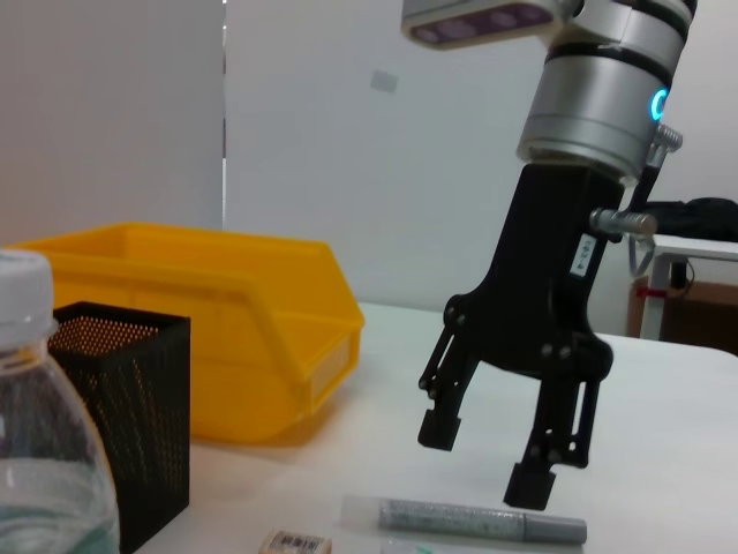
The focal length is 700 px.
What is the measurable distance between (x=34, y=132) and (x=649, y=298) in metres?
1.834

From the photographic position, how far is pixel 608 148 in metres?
0.311

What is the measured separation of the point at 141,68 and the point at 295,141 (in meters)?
0.205

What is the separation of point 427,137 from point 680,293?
159.4cm

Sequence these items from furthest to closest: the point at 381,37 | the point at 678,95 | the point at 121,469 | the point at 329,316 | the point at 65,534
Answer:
the point at 678,95 → the point at 381,37 → the point at 329,316 → the point at 121,469 → the point at 65,534

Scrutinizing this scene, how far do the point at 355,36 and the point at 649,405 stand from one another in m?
0.498

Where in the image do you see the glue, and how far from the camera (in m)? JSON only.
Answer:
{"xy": [461, 521], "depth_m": 0.368}

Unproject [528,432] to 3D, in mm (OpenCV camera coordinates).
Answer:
(120, 109, 506)

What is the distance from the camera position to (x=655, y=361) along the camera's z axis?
674 mm

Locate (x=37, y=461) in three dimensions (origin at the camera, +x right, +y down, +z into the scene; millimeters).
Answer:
(-79, 44, 174)

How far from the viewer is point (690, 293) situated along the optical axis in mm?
2197

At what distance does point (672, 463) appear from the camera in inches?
18.59

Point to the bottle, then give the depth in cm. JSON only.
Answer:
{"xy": [46, 439], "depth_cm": 17.7}

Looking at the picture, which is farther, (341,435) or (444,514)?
(341,435)

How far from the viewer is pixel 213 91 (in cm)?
83.2

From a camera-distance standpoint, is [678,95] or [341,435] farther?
[678,95]

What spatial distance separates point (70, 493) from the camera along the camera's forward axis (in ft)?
0.591

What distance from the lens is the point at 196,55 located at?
79.0 centimetres

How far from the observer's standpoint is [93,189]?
64.9 cm
